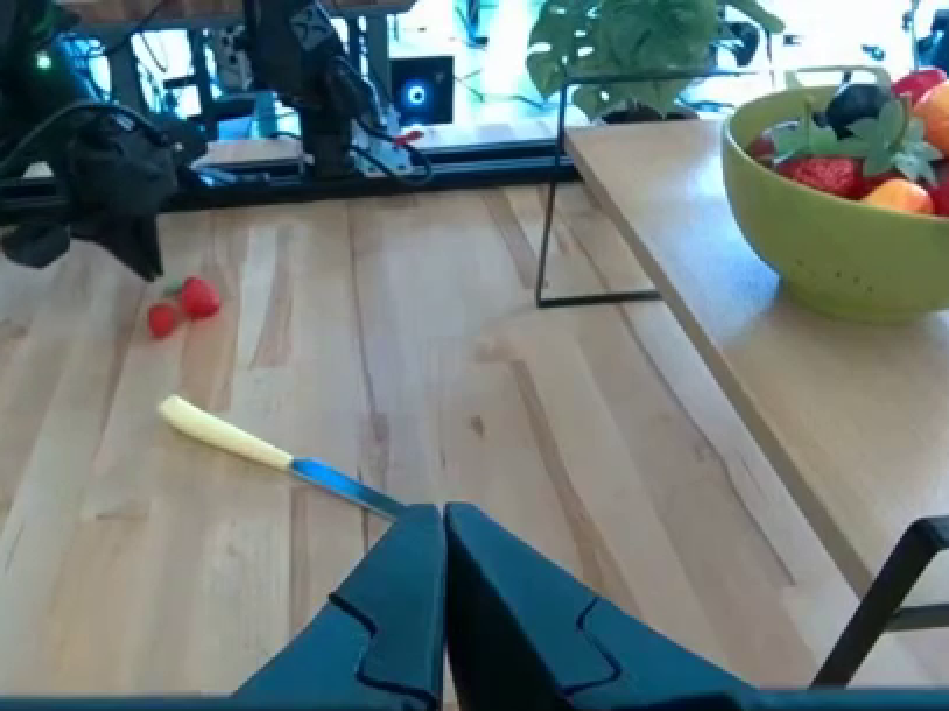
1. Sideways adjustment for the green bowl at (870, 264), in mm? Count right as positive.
+176
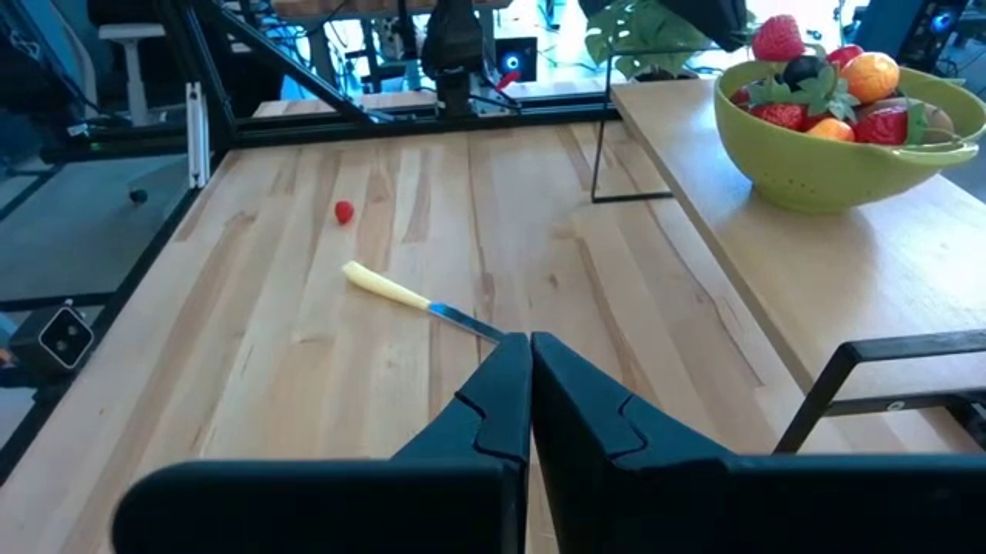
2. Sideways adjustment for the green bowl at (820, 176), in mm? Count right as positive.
+180
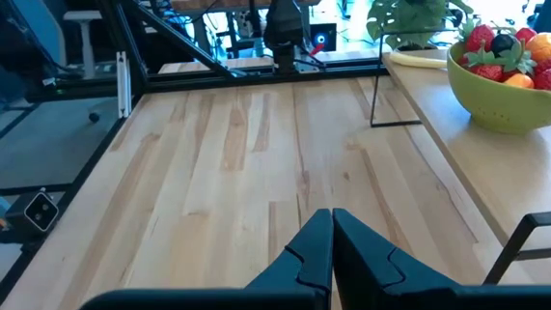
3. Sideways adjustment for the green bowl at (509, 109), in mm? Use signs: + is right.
+177
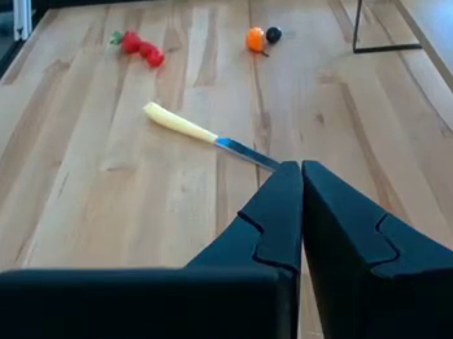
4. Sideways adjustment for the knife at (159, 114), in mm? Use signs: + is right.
-144
